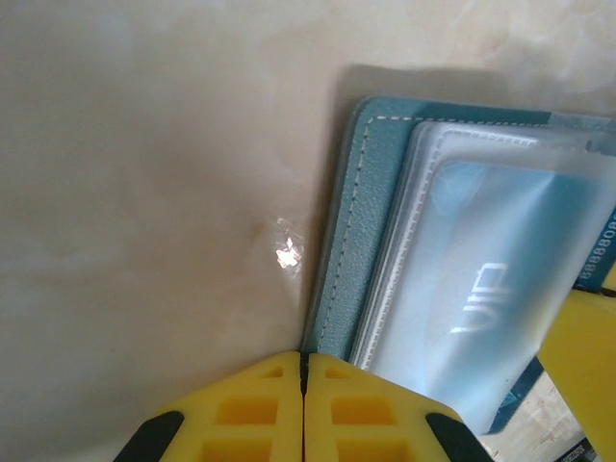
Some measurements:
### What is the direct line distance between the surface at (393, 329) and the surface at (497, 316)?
1.5 in

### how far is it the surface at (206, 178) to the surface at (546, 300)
4.4 in

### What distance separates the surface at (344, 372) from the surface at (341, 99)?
2.1 in

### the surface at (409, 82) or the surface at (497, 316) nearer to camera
The surface at (409, 82)

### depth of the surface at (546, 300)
4.6 in

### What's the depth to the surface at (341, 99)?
2.7 in

